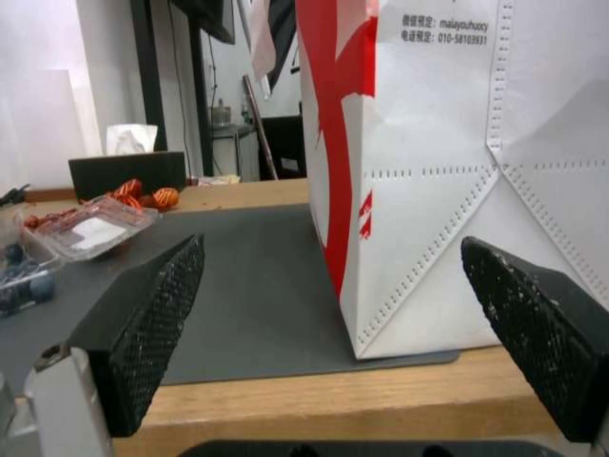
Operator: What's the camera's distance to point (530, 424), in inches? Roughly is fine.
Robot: About 7 in
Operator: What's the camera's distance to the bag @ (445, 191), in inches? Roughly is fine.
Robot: About 7 in
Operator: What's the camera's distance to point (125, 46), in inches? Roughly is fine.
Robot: About 36 in
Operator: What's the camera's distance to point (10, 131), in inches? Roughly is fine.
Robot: About 31 in
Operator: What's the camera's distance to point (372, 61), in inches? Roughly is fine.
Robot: About 7 in
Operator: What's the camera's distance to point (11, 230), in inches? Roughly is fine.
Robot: About 17 in
